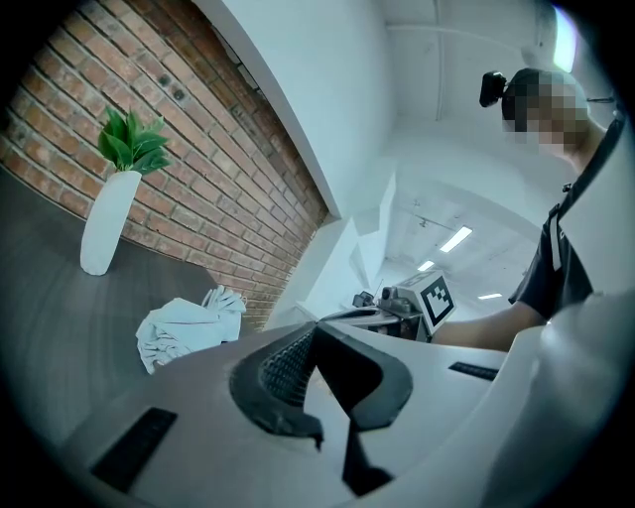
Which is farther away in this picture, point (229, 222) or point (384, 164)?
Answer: point (384, 164)
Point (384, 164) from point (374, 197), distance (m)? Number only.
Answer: 0.404
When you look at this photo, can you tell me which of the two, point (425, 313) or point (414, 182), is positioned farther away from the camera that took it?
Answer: point (414, 182)
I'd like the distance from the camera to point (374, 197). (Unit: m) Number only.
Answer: 1.062
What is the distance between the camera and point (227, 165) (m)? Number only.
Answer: 0.453
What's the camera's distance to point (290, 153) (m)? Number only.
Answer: 0.651
